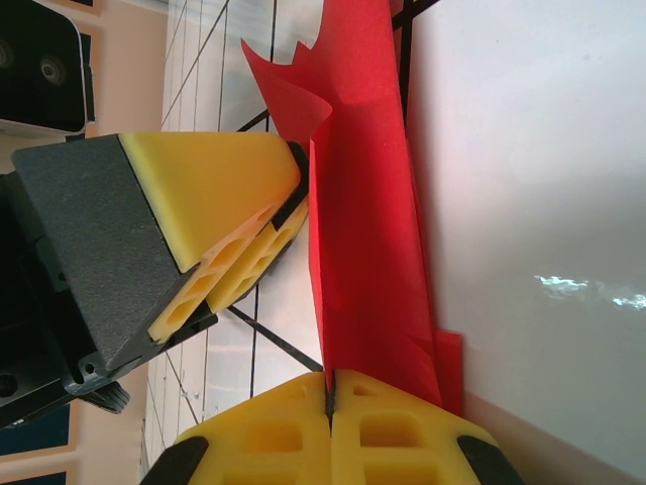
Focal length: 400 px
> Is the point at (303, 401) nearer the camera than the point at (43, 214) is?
yes
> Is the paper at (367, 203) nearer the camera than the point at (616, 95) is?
no
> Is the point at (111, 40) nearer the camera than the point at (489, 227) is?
no
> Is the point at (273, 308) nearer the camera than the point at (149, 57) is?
yes
